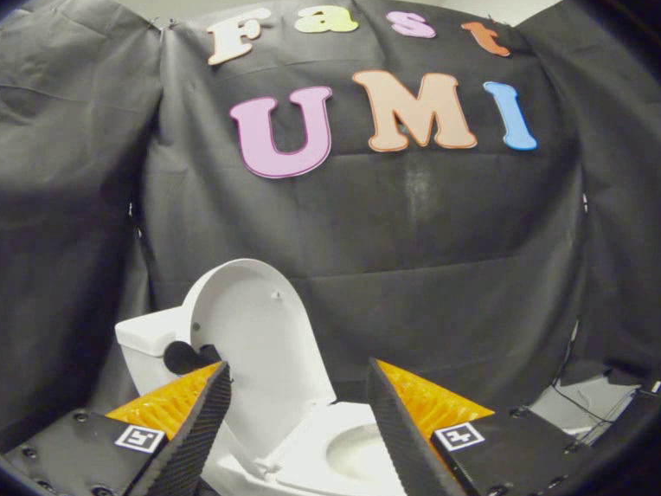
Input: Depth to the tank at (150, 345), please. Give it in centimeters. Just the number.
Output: 27.8
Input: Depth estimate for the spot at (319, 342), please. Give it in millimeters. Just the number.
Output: 742
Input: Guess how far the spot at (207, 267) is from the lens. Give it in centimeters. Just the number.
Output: 73.6
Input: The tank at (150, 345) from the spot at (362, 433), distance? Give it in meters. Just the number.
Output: 0.450
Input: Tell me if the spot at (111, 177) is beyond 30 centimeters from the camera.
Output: yes
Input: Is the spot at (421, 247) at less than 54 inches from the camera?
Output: yes
